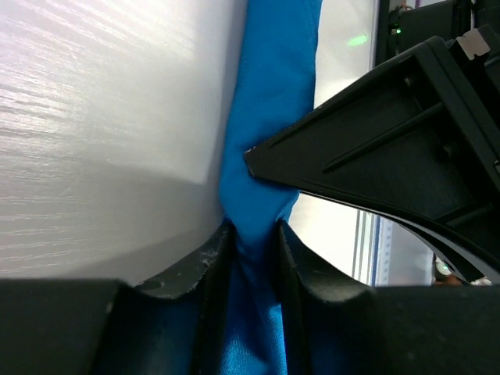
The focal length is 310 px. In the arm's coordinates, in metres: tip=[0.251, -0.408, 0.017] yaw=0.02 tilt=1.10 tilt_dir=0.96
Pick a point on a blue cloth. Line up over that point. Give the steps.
Blue cloth: at (275, 86)
Spot straight below the gripper: (231, 223)
Gap right in the image ≈ 0.007 m
Gap up in the image ≈ 0.068 m
Image right, in the arm's axes = (cos(yaw), sin(yaw)) = (cos(0.02), sin(0.02)) = (1.000, 0.020)
Image up, in the arm's axes = (-sin(yaw), cos(yaw)) = (-0.020, 1.000)
Move = gap right · image right + gap up · image up = 0.007 · (1.000, 0.020) + 0.068 · (-0.020, 1.000) = (0.006, 0.068) m
New position = tip + move = (0.251, -0.408) + (0.006, 0.068) = (0.257, -0.340) m
Distance to move = √(0.006² + 0.068²) = 0.068 m
Lined up to begin with (within 0.02 m)? 0.068 ≥ 0.02, so no
